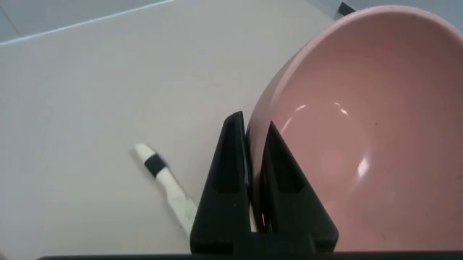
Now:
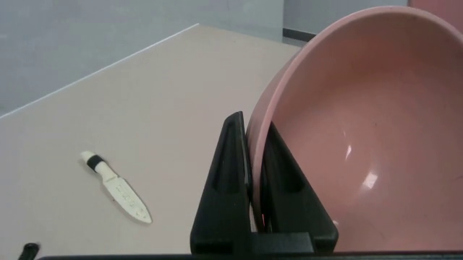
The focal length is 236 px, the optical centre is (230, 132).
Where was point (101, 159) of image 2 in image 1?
[164, 164]
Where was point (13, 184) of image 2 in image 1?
[43, 171]
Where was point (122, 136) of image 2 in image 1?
[181, 129]
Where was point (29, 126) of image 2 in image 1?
[50, 74]
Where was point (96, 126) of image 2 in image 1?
[145, 102]
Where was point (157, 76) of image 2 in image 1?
[216, 40]
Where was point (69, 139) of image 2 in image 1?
[111, 113]
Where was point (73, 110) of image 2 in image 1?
[110, 64]
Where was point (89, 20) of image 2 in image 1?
out of view
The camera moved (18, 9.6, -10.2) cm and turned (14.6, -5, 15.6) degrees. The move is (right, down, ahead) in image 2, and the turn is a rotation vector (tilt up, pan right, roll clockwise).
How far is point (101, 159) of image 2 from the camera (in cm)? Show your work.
In image 1: (164, 164)
Lens distortion: small
Corrected for the turn = (164, 164) rotated by (-14.6, 5, -15.6) degrees = (201, 242)
Disparity in x = 201 - 101 = 100 px
Pixels from centre = 201 - 230 = -29 px
Depth = (focal length * move right - pixels from centre * move ahead) / disparity = (236 * 18 - (-29) * (-10.2)) / 100 = (4248 - 295.8) / 100 = 3952.2 / 100 = 39.5 cm
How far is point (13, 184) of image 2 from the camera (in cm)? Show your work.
In image 1: (43, 171)
Lens distortion: small
Corrected for the turn = (43, 171) rotated by (-14.6, 5, -15.6) degrees = (83, 282)
Disparity in y = 282 - 184 = 98 px
Pixels from centre = 282 - 132 = 150 px
Depth = (focal length * move down - pixels from centre * move ahead) / disparity = (236 * 9.6 - 150 * (-10.2)) / 98 = (2265.6 - (-1530)) / 98 = 3795.6 / 98 = 38.7 cm
